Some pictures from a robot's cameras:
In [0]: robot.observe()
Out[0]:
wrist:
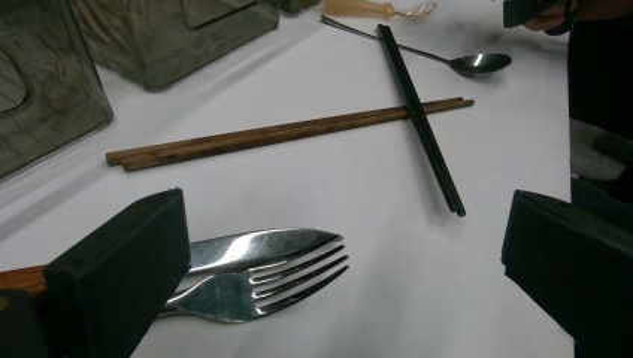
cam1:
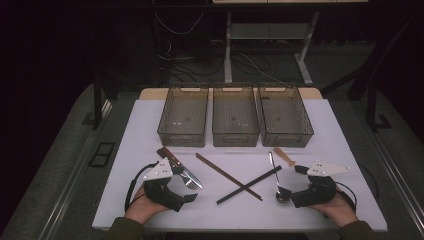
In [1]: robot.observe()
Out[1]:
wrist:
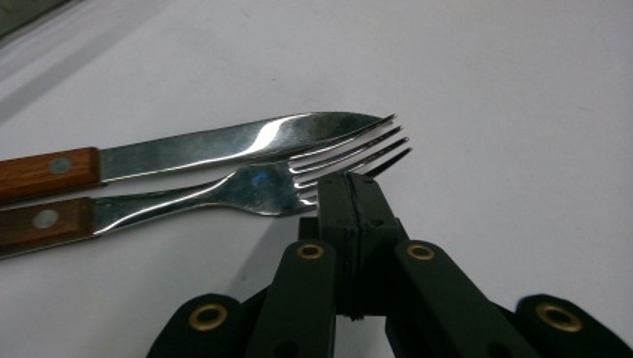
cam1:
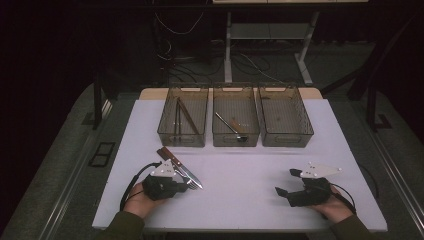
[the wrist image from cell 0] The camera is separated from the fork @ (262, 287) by 140 mm.
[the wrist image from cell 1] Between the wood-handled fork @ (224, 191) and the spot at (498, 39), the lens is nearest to the wood-handled fork @ (224, 191).
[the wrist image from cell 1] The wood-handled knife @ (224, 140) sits 124 mm from the camera.
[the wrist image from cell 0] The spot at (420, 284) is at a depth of 154 mm.
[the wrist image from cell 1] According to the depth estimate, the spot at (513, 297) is 114 mm from the camera.
